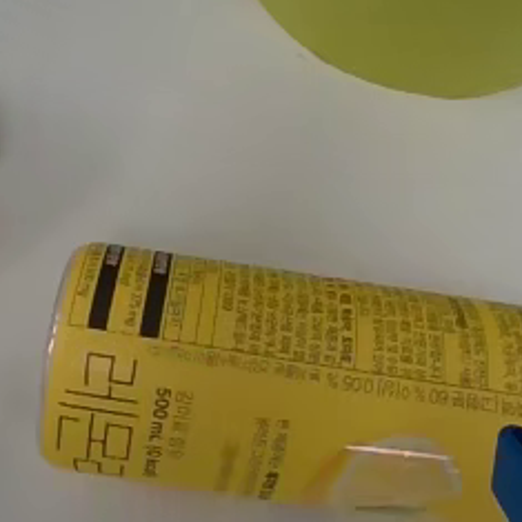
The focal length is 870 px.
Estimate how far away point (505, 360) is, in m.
0.221
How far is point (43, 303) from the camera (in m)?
0.288
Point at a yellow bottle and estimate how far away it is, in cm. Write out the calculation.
Pixel: (356, 385)
Endpoints: (365, 509), (399, 289)
Apparent span = √((399 - 365)² + (509 - 289)²) = 223 px
Real span ≈ 5.8 cm
Distance from the camera = focal length · real span / apparent span = 870 · 5.8 / 223 = 22.6 cm
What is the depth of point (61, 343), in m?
0.217
